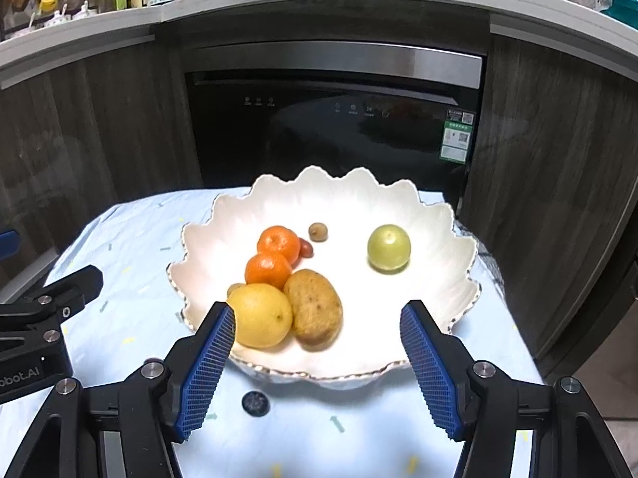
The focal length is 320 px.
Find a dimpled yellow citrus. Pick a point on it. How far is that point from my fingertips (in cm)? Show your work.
Where the fingertips would meet: pixel (319, 309), depth ≈ 12.9 cm
Dimpled yellow citrus: pixel (261, 308), depth ≈ 23.4 cm
Forward = object depth − fingertip depth = 23.4 − 12.9 = 10.5 cm
Right of the fingertips ≈ -4.3 cm
Down from the fingertips ≈ 2.9 cm
Straight-line distance = √(forward² + right² + down²) = √(10.5² + (-4.3)² + 2.9²) = 11.7 cm
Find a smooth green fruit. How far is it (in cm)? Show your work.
Location: (388, 244)
Edge pixels: (389, 224), (389, 271)
Size in pixels = 271 − 224 = 47 px
Actual size ≈ 4.9 cm
Distance = focal length × actual size / size in pixels = 320 × 4.9 / 47 = 33.4 cm
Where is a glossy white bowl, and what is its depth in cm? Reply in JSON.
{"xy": [351, 205], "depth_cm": 39.4}
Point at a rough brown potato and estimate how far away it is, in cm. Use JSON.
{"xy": [313, 298], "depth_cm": 26.5}
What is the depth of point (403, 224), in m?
0.36
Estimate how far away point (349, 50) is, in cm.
45.0
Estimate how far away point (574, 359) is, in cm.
45.0
